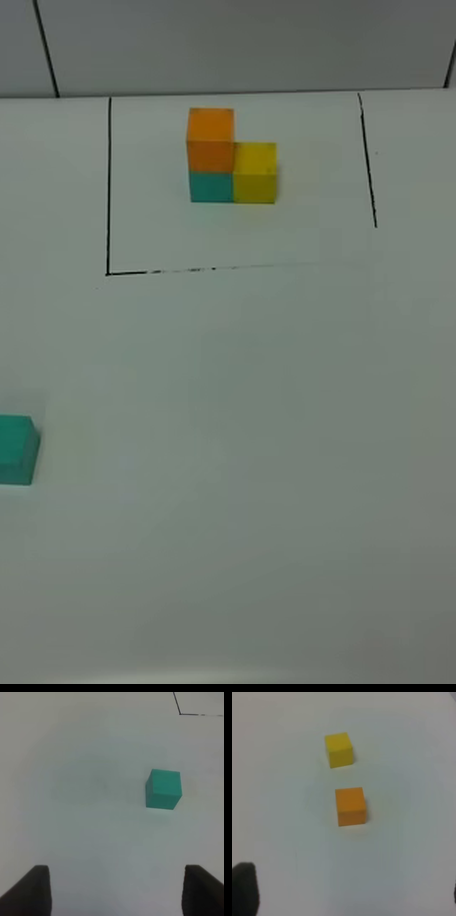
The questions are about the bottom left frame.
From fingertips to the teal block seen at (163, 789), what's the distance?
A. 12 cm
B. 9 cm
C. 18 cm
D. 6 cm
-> C
